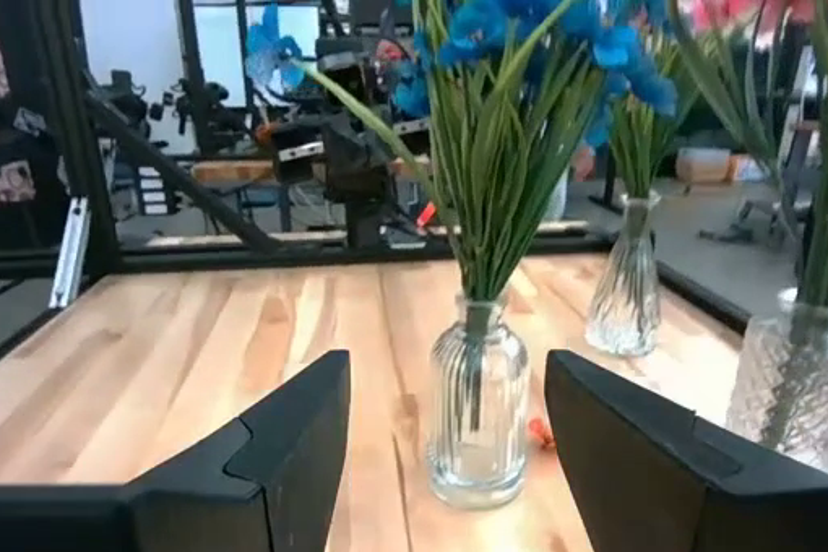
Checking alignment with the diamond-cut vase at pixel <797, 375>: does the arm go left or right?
right

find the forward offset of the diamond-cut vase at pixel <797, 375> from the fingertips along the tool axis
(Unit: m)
0.142

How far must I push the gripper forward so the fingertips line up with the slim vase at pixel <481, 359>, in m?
0.173

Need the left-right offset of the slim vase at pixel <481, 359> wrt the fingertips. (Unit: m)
right: 0.029

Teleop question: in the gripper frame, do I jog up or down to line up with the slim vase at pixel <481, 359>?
down

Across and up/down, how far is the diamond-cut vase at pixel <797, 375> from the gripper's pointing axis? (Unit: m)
right: 0.190 and down: 0.081

